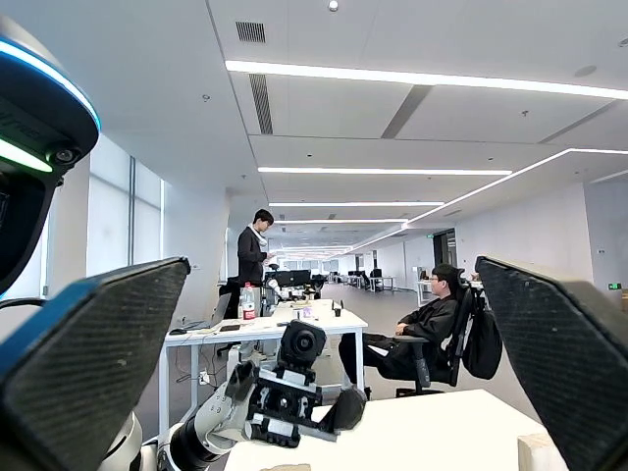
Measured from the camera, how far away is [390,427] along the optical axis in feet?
2.30

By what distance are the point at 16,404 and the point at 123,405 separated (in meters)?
0.02

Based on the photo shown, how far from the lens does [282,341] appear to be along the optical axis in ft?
0.95

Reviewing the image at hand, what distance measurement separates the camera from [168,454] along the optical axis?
35.4 cm

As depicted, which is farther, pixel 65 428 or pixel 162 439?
pixel 162 439

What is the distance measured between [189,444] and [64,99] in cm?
35.6

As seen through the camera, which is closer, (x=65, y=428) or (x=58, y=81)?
(x=65, y=428)

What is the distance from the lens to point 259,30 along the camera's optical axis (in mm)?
1932

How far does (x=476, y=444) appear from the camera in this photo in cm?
61.1

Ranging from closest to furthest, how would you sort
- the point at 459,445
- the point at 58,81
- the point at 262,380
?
the point at 58,81 → the point at 262,380 → the point at 459,445

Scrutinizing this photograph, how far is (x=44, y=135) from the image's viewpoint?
0.20 metres

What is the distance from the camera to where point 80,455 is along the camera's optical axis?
54 millimetres

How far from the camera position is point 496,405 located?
0.76m

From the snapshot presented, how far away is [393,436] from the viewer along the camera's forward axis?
0.66 meters

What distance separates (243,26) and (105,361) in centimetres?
237.7

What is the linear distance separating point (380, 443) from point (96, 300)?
72.7 cm

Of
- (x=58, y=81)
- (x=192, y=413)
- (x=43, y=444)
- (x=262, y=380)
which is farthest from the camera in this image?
(x=192, y=413)

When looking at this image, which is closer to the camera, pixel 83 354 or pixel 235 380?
pixel 83 354

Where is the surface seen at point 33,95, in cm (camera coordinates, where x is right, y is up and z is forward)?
(-17.6, 9.2, 17.6)

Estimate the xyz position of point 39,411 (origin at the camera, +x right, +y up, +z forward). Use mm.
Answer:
(-46, -26, 47)

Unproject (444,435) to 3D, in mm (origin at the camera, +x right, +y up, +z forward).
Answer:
(256, -407, 652)

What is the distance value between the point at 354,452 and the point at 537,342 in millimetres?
670
